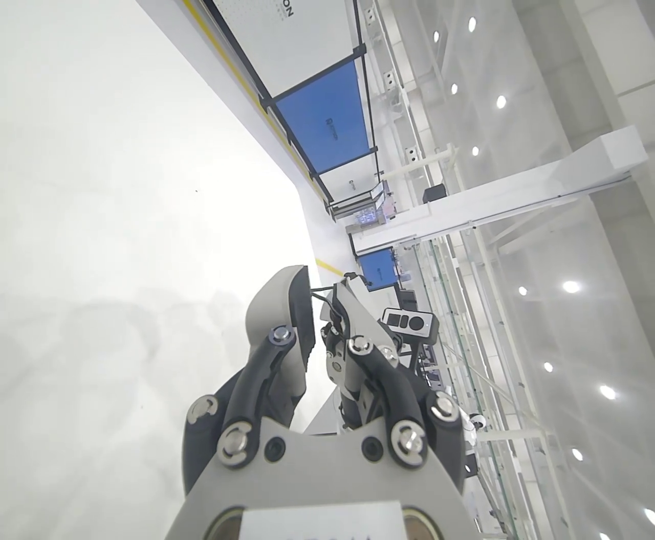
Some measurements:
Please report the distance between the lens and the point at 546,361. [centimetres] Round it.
366 cm

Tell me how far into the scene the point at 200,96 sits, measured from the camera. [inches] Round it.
13 in

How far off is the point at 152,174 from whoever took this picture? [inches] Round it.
9 in

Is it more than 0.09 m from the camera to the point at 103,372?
yes

